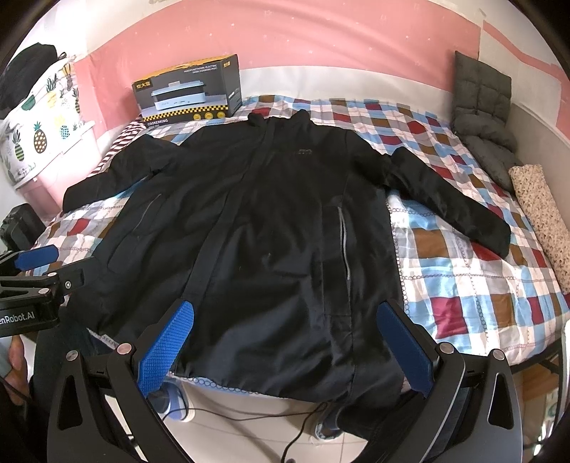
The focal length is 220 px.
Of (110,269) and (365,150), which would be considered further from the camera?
(365,150)

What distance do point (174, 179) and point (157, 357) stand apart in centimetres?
43.8

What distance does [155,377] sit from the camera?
0.208 feet

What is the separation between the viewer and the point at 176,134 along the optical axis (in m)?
0.669

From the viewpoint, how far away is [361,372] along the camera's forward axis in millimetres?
190

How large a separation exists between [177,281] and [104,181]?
0.479 metres

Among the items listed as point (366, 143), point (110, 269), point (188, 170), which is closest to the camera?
point (110, 269)

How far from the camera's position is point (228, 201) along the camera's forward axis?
0.362 meters

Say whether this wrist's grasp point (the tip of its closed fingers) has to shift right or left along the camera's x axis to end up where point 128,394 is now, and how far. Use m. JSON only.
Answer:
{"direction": "left", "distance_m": 0.048}

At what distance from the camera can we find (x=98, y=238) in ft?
1.142

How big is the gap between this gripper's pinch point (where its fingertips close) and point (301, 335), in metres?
0.108

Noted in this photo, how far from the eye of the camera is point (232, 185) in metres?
0.400

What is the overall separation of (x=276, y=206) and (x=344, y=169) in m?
0.183

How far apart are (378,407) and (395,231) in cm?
29.1

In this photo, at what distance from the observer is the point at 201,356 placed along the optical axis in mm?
194

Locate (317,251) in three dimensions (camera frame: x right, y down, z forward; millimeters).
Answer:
(46, 16, 299)

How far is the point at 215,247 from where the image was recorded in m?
0.289

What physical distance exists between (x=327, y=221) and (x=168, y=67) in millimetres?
1062

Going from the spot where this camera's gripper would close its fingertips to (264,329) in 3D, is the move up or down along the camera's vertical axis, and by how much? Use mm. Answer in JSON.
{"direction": "down", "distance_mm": 59}

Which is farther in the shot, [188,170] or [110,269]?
[188,170]

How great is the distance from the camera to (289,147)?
503mm

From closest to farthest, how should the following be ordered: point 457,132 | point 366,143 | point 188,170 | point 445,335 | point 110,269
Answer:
point 445,335 < point 110,269 < point 188,170 < point 366,143 < point 457,132

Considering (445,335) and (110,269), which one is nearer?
(445,335)

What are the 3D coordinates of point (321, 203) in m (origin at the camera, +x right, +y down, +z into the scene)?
(0.063, -0.060, 0.354)

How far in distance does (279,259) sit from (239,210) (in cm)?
11.7

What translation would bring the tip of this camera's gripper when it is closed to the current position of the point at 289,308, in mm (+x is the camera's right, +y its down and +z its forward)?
(6, 39, 102)

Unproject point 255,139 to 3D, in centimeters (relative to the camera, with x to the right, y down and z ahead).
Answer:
(-7.2, -26.4, 53.3)
